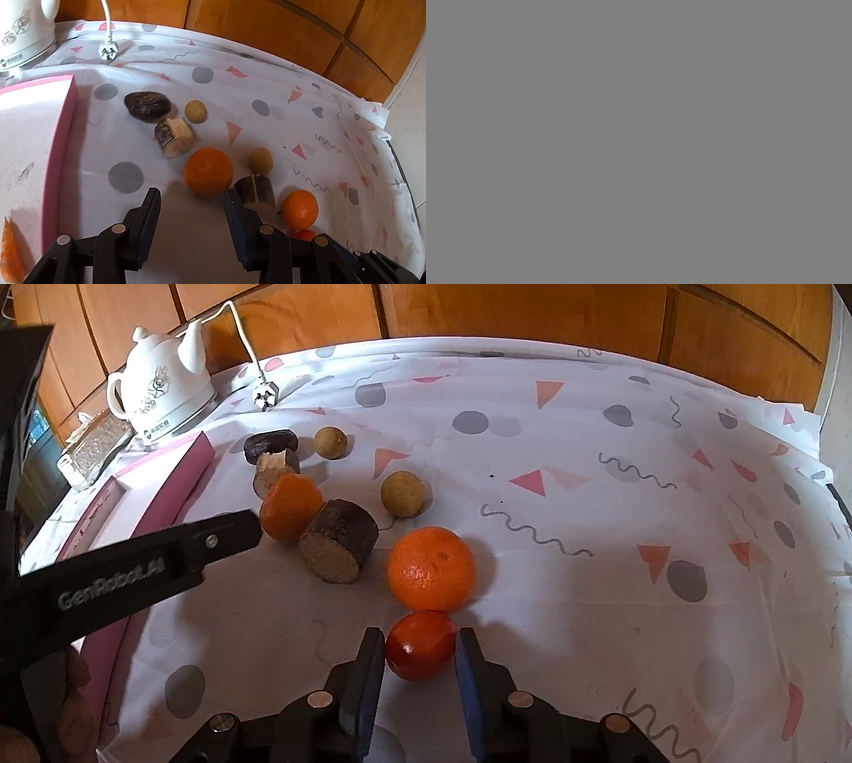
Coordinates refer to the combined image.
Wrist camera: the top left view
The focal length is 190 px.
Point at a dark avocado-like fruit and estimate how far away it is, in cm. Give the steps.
Location: (147, 106)
Opposite edges: (125, 105), (171, 109)
Apparent size = √((171 − 125)² + (109 − 105)²) = 46 px
True size ≈ 4.7 cm
Distance from the camera = focal length × true size / apparent size = 190 × 4.7 / 46 = 19.4 cm
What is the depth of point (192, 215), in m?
0.145
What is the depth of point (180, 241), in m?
0.128
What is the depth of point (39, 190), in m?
0.119
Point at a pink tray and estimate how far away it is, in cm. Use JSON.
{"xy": [59, 143], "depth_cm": 13.4}
